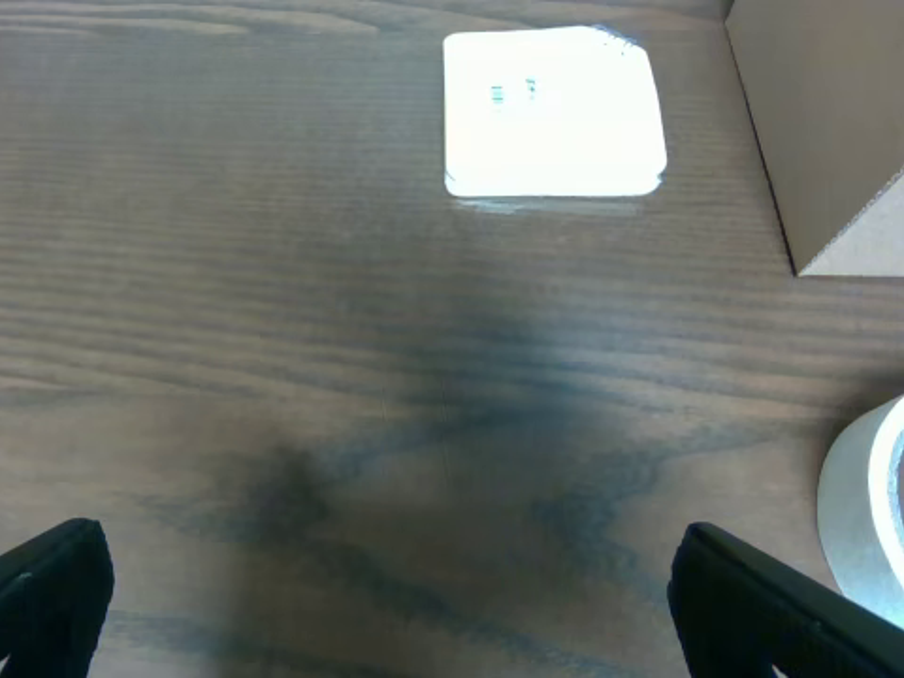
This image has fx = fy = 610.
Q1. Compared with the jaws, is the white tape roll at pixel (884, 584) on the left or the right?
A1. Right

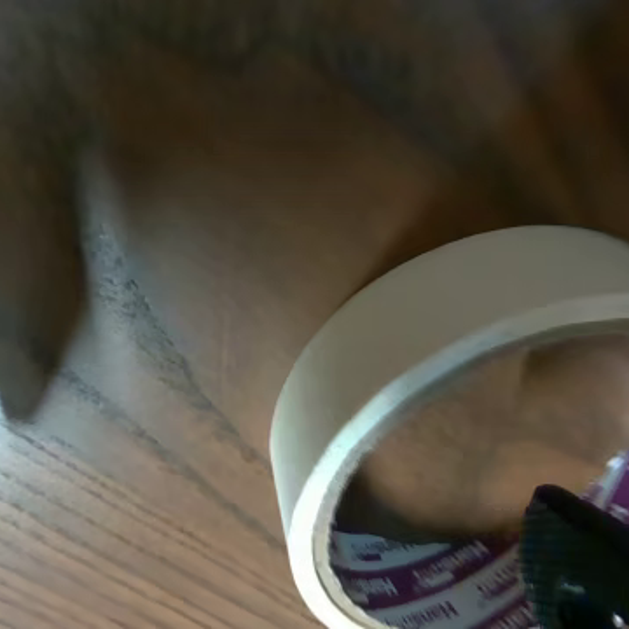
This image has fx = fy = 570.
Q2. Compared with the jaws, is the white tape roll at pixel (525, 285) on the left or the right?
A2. Right

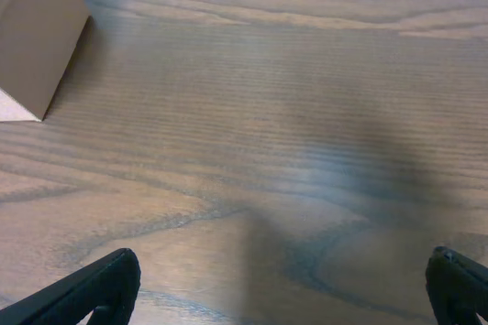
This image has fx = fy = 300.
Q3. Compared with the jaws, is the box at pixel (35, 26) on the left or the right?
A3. Left

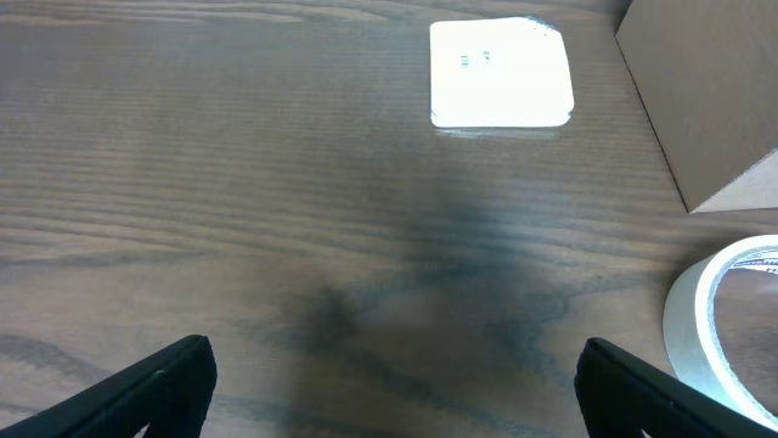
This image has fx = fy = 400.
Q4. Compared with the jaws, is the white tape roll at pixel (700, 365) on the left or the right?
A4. Right

